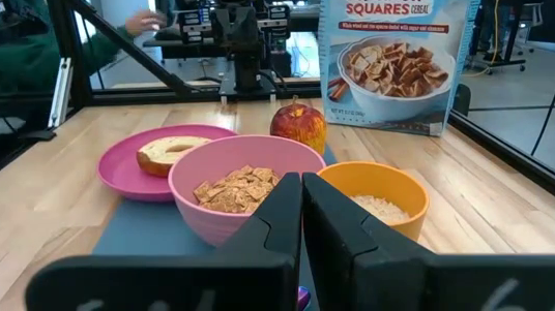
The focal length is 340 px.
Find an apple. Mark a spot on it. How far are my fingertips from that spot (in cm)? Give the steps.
Where the fingertips would meet: at (304, 185), depth ≈ 10.9 cm
Apple: at (298, 124), depth ≈ 42.0 cm
Ahead = object depth - fingertip depth = 42.0 - 10.9 = 31.1 cm
Right of the fingertips ≈ 2.3 cm
Down from the fingertips ≈ -2.3 cm
Distance = sqrt(ahead^2 + right^2 + down^2) = sqrt(31.1^2 + 2.3^2 + (-2.3)^2) = 31.3 cm
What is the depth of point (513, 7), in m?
3.869
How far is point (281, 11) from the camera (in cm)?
55.8
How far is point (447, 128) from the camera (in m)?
0.588
